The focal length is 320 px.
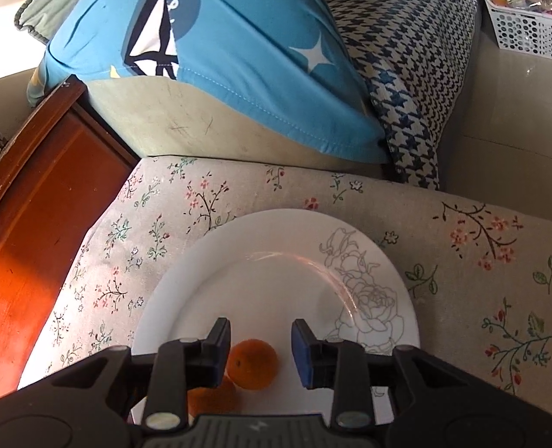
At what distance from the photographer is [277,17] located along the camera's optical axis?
15.7 centimetres

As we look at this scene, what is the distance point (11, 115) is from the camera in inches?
19.97

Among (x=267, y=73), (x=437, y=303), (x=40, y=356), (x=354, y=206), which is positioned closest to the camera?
(x=437, y=303)

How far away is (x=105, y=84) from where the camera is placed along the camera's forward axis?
29.2cm

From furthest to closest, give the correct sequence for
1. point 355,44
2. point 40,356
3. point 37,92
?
point 37,92
point 40,356
point 355,44

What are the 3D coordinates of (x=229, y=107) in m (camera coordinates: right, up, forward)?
(-0.034, 0.089, 0.233)

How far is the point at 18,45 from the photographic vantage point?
1.509 ft

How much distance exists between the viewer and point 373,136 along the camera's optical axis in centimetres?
23.5

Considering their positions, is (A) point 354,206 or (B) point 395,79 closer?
(A) point 354,206

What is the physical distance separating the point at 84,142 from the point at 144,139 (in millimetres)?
85

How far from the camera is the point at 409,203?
0.196 meters

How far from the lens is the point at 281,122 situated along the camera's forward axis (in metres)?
0.213

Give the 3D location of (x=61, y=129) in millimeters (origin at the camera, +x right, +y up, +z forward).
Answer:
(-261, 124, 325)

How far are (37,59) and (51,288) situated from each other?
565 millimetres

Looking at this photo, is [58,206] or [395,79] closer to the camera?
[395,79]

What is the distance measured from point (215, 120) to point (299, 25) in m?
0.120

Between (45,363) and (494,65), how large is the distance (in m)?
1.176

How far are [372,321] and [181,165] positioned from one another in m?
0.259

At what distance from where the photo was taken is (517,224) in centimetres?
15.5

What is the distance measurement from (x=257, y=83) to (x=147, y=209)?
0.687 feet

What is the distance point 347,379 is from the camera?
0.237 ft

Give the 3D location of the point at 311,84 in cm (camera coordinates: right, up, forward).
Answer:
(2.3, 8.6, 18.6)
